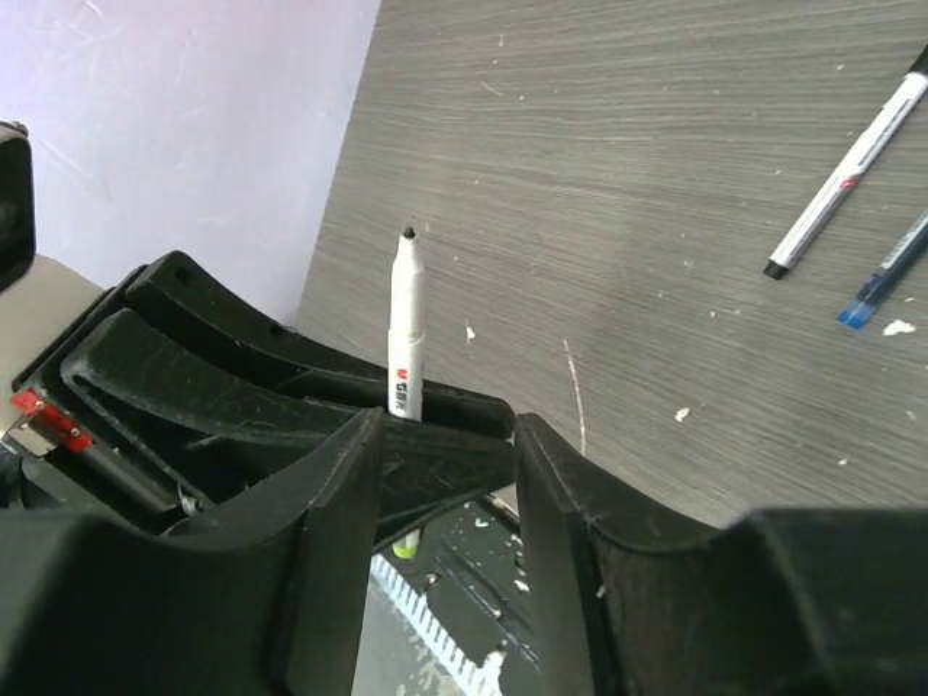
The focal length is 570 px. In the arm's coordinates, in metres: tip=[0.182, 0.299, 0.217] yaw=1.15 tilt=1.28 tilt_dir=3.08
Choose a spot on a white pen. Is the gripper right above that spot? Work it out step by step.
White pen: pixel (875, 138)
Where the gripper would land: (770, 454)
Gap right in the picture: about 0.067 m
Gap up in the picture: about 0.135 m
Picture right, in the arm's axes = (cos(yaw), sin(yaw)) = (cos(1.15), sin(1.15)) = (0.408, 0.913)
Picture up, in the arm's axes = (-sin(yaw), cos(yaw)) = (-0.913, 0.408)
Move = gap right * picture right + gap up * picture up = 0.067 * (0.408, 0.913) + 0.135 * (-0.913, 0.408) = (-0.096, 0.116) m
Target = tip + move = (0.182, 0.299) + (-0.096, 0.116) = (0.086, 0.415) m
Length of the move = sqrt((-0.096)^2 + 0.116^2) = 0.151 m
Lined up (within 0.02 m)? 0.151 >= 0.02, so no
